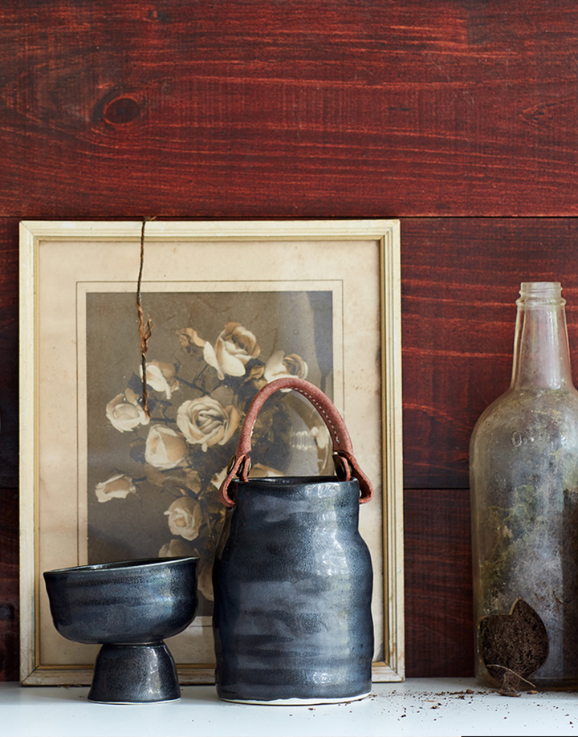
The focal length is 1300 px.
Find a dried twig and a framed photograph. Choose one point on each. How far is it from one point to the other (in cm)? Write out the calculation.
Dried twig: pixel (143, 323), depth ≈ 97.3 cm
Framed photograph: pixel (197, 400), depth ≈ 97.1 cm
Offset in the image plane ≈ 7.0 cm
Depth offset = 97.3 − 97.1 = 0.2 cm
Straight-line distance = √(offset in the image plane² + depth offset²) = √(7.0² + 0.2²) = 7.0 cm
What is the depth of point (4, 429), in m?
0.974
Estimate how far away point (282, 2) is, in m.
0.995
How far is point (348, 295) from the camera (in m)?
0.979
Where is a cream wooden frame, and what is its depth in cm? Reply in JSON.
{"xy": [206, 233], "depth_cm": 97.0}
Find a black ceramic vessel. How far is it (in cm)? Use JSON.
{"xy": [292, 594], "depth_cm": 87.1}
